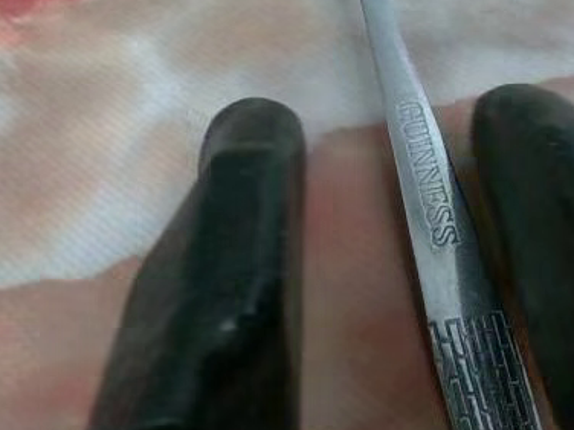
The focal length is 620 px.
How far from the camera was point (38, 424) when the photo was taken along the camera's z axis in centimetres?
9.0

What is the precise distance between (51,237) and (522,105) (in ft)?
0.264

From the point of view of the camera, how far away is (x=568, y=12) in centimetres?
11.8

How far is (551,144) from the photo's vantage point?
0.086 meters

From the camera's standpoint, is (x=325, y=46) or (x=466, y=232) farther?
(x=325, y=46)

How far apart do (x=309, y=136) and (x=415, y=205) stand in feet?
0.077

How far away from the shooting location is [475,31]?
11.8 centimetres

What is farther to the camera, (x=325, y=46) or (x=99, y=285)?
(x=325, y=46)

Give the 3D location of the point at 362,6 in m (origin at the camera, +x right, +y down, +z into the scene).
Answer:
(0.016, -0.044, 0.124)

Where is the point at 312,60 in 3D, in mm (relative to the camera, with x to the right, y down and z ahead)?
(5, -30, 118)

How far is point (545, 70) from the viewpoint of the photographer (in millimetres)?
111

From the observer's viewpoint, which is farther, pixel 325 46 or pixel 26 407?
pixel 325 46

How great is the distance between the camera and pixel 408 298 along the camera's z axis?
92mm

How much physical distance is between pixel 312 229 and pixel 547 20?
0.066 m

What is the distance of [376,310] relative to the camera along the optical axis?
91 mm

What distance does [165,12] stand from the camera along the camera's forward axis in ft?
0.422

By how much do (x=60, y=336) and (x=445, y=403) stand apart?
57 millimetres

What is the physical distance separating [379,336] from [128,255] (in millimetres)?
42

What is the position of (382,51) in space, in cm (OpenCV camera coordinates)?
(1.9, -3.2, 11.7)

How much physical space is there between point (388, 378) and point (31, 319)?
2.14 inches

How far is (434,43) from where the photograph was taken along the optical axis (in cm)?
11.7
